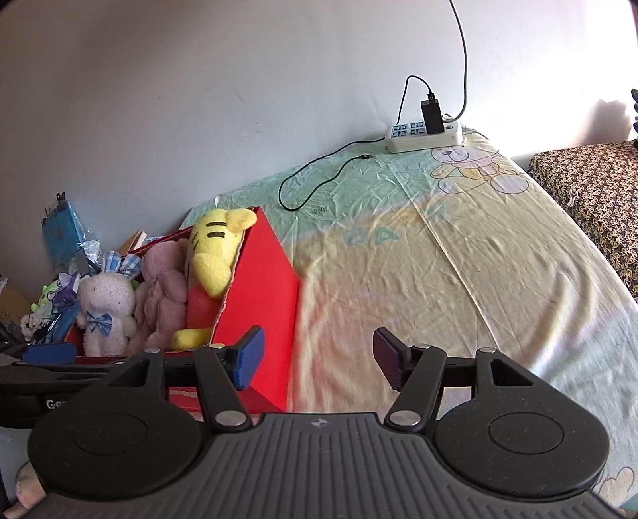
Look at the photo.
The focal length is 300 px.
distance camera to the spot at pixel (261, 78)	0.578 m
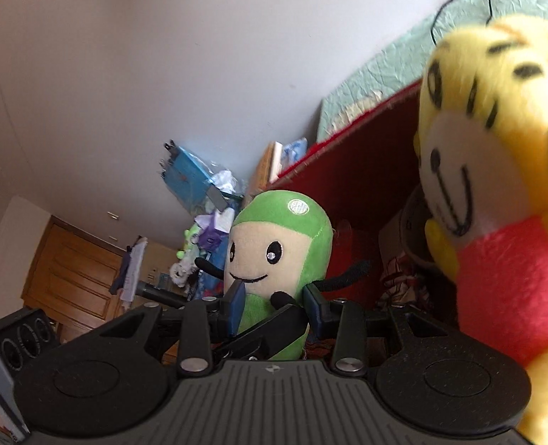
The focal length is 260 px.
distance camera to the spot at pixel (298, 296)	0.139 m
